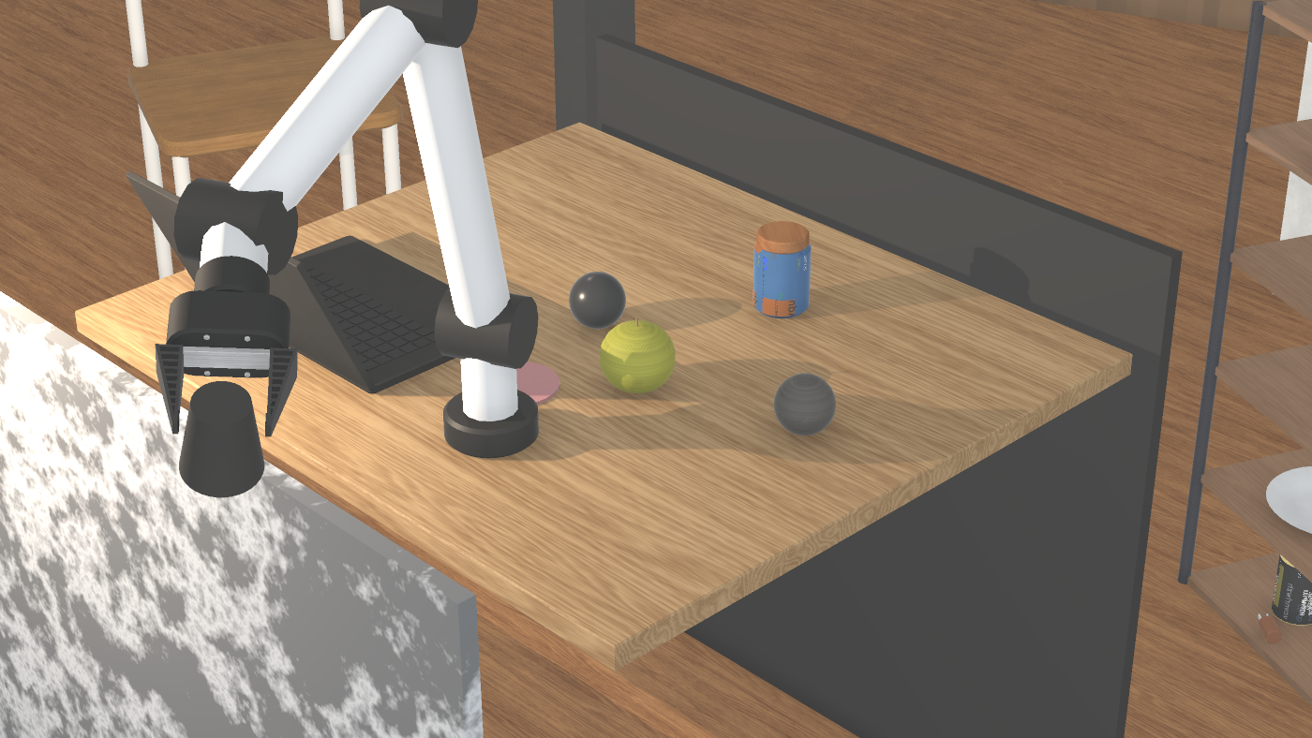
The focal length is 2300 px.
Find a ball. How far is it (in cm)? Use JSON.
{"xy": [804, 404], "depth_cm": 243.2}
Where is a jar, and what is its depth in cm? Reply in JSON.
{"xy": [782, 270], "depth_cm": 266.8}
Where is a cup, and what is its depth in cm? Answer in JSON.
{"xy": [221, 442], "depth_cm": 188.1}
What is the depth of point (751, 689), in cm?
341.0
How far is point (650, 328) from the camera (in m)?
2.527
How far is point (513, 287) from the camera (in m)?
2.778
